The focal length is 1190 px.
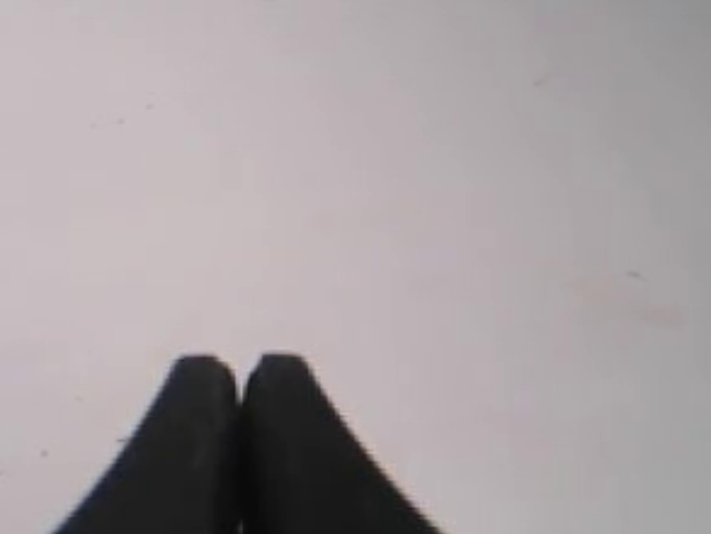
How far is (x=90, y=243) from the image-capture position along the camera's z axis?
433mm

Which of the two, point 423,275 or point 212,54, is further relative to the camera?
point 212,54

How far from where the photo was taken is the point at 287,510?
8.8 cm

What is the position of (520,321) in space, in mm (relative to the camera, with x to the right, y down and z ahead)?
(52, 17, 396)

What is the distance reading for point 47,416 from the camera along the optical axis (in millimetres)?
367

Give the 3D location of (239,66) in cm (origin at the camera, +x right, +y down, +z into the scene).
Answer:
(-5.2, -9.0, 52.9)

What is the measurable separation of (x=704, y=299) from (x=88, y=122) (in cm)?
25.3

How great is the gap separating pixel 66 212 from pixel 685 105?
0.815ft

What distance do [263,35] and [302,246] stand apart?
0.527 feet

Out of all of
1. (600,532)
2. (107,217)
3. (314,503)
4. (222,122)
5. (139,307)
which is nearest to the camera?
(314,503)

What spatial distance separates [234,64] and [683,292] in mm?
225

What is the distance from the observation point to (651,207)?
1.449 feet

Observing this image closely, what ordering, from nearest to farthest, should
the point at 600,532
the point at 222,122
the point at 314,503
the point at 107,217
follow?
the point at 314,503 → the point at 600,532 → the point at 107,217 → the point at 222,122

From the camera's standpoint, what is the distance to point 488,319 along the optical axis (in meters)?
0.397

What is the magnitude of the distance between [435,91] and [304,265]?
12.5 centimetres

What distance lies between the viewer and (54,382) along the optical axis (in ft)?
1.239

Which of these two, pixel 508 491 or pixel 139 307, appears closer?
pixel 508 491

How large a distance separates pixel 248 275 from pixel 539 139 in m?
0.136

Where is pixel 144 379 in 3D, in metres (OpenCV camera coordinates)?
(-0.067, 0.036, 0.378)

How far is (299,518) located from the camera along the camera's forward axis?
86 mm

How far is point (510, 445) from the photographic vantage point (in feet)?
1.170

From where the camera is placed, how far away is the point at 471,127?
48.5 centimetres

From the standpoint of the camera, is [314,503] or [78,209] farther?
[78,209]
